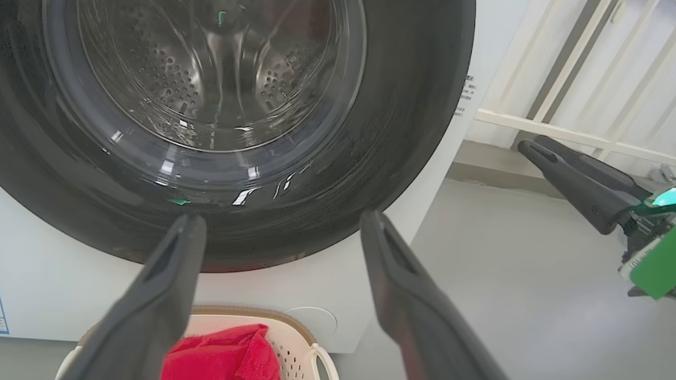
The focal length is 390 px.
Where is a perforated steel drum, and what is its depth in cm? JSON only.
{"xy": [159, 75], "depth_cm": 41.7}
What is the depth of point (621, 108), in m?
1.53
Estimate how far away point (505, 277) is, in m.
0.95
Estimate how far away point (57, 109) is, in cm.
37.5
